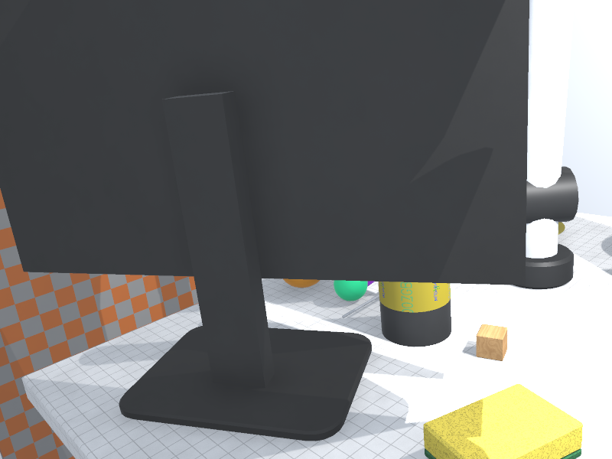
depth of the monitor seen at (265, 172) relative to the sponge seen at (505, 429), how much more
~0.076 m
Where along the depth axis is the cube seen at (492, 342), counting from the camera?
~0.536 m
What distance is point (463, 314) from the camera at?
~0.637 m
